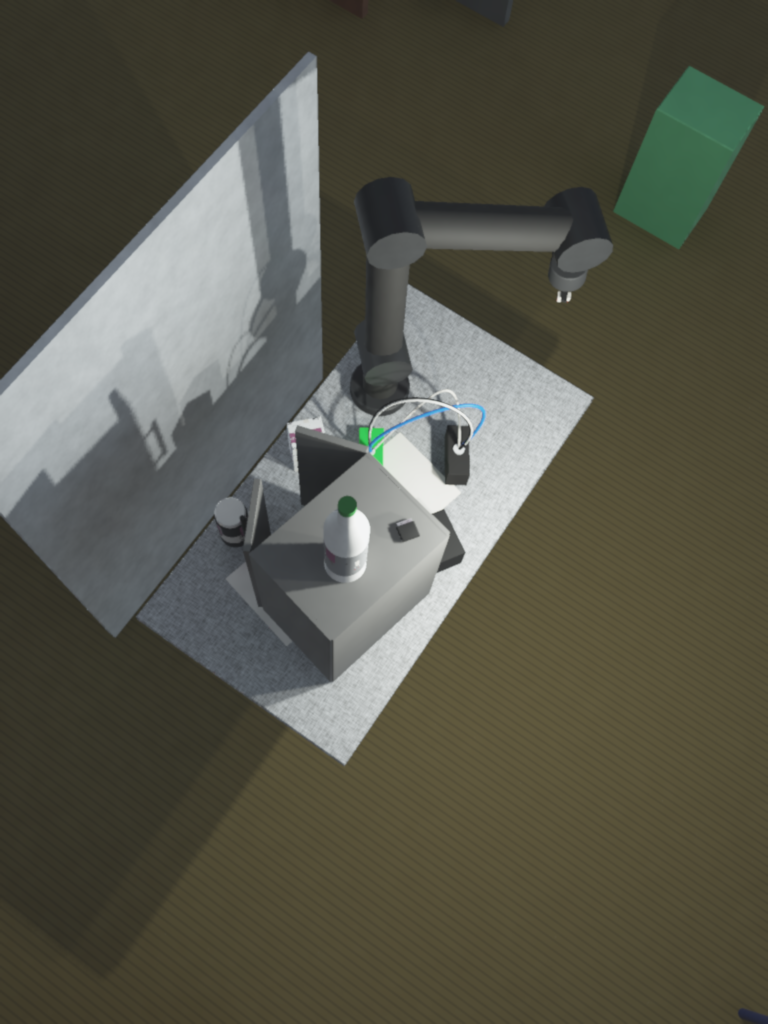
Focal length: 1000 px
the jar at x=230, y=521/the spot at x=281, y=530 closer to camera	the spot at x=281, y=530
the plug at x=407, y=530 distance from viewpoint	1.83 meters
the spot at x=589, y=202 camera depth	1.88 meters
